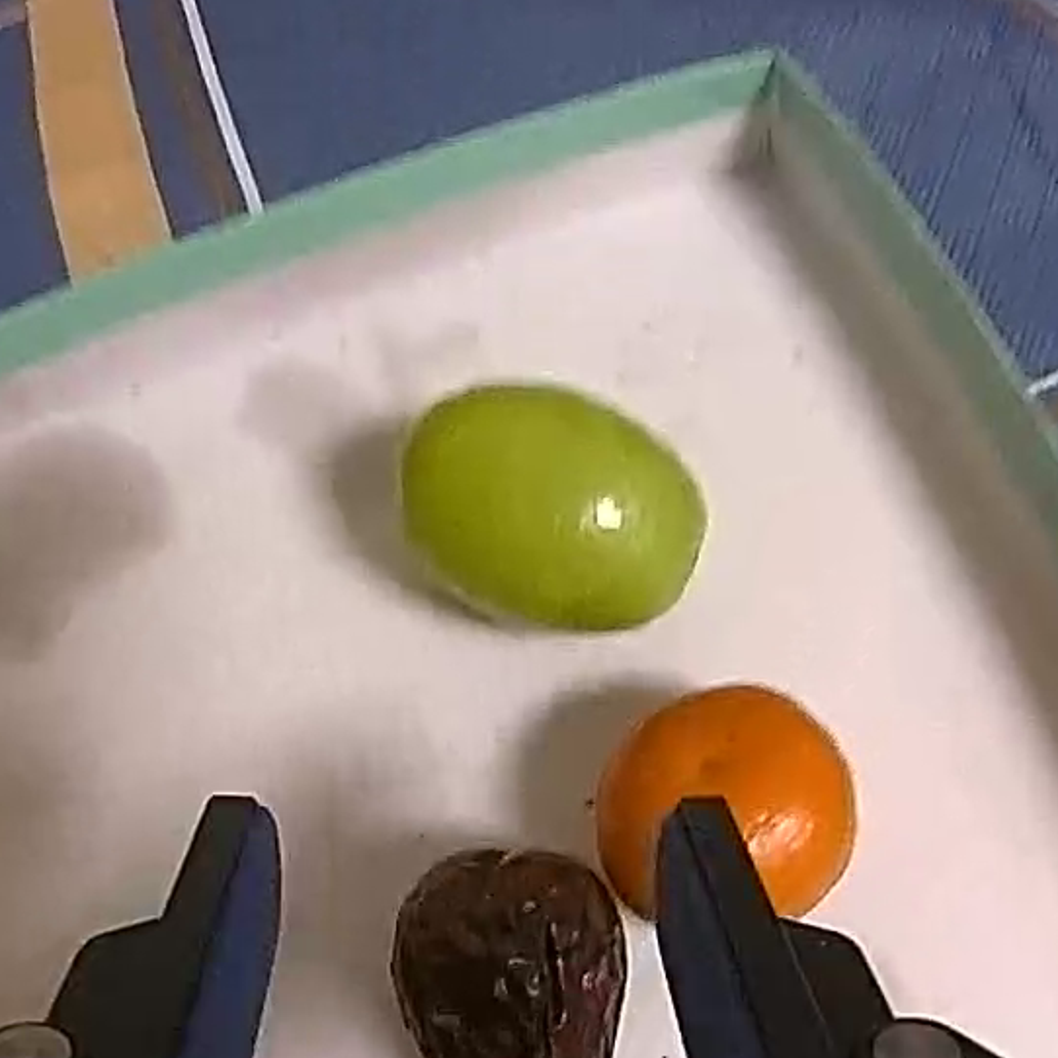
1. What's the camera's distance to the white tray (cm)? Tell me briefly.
Approximately 22.9 centimetres.
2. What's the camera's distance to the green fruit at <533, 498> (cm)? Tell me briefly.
Approximately 18.2 centimetres.
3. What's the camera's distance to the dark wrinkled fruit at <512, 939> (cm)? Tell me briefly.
Approximately 15.8 centimetres.
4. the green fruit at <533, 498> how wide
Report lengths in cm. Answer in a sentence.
It measures about 4.9 centimetres.
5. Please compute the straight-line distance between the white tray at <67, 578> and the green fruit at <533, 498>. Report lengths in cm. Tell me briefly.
Just about 10.2 centimetres.
